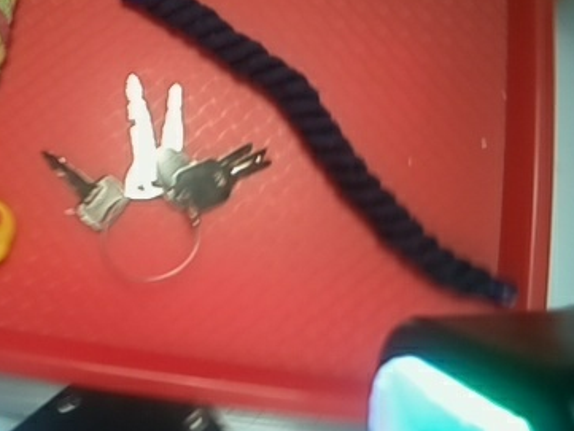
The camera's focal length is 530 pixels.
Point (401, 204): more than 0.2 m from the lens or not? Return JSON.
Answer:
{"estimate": true}
